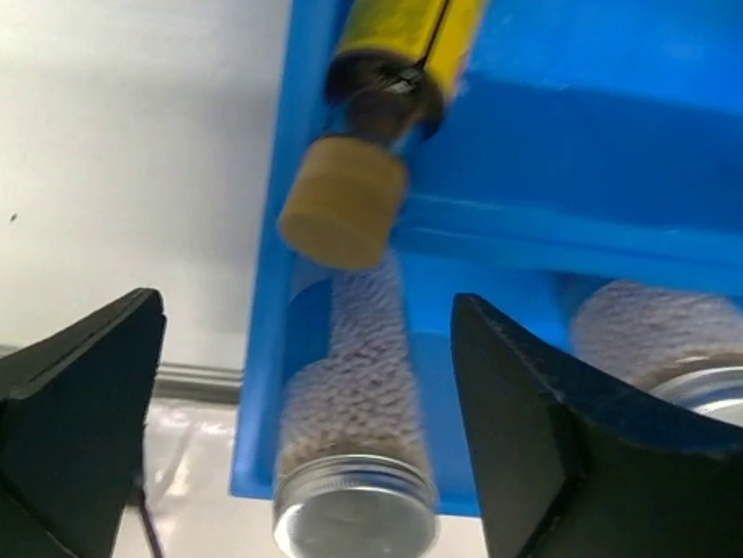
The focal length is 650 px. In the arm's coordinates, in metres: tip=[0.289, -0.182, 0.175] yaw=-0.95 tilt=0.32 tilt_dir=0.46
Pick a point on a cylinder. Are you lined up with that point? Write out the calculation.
Cylinder: pixel (355, 498)
Going straight down, the gripper lands at: (302, 246)
Error right in the image ~ 0.016 m
Error up in the image ~ -0.093 m
Image right, in the arm's axes = (cos(yaw), sin(yaw)) = (cos(-0.95), sin(-0.95)) = (0.582, -0.813)
Image up, in the arm's axes = (-sin(yaw), cos(yaw)) = (0.813, 0.582)
Move = error right * image right + error up * image up = 0.016 * (0.582, -0.813) + (-0.093) * (0.813, 0.582) = (-0.066, -0.067) m
Target = tip + move = (0.289, -0.182) + (-0.066, -0.067) = (0.223, -0.249) m
Distance to move = sqrt((-0.066)**2 + (-0.067)**2) = 0.094 m
Lined up (within 0.02 m)? 0.094 >= 0.02, so no
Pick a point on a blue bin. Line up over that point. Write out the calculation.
Blue bin: pixel (653, 125)
Going straight down, the gripper lands at: (302, 246)
Error right in the image ~ 0.150 m
Error up in the image ~ -0.012 m, ignoring height (the point only appears above the landing spot because of the viewpoint)
Image right, in the arm's axes = (cos(yaw), sin(yaw)) = (cos(-0.95), sin(-0.95)) = (0.582, -0.813)
Image up, in the arm's axes = (-sin(yaw), cos(yaw)) = (0.813, 0.582)
Move = error right * image right + error up * image up = 0.150 * (0.582, -0.813) + (-0.012) * (0.813, 0.582) = (0.078, -0.129) m
Target = tip + move = (0.289, -0.182) + (0.078, -0.129) = (0.367, -0.311) m
Distance to move = sqrt(0.078**2 + (-0.129)**2) = 0.151 m
Lined up before the move (within 0.02 m)? 0.151 >= 0.02, so no
